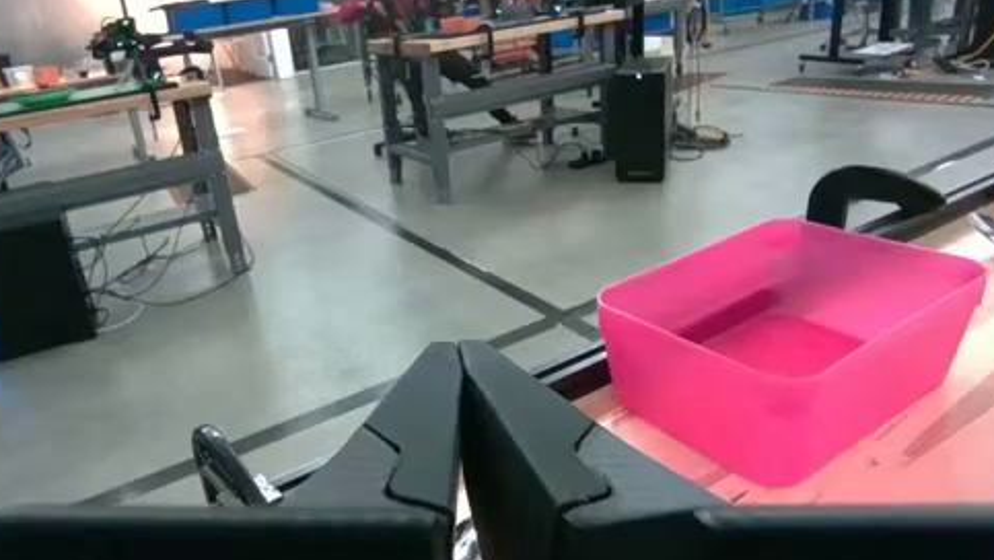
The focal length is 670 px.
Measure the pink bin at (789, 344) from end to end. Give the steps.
True span ≈ 20.4 cm
Endpoints: (633, 413), (981, 268)
Span in the image = sqrt((981 - 633)^2 + (413 - 268)^2) = 377 px
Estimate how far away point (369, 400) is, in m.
1.976
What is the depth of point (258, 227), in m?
3.600
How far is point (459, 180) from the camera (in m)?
3.971
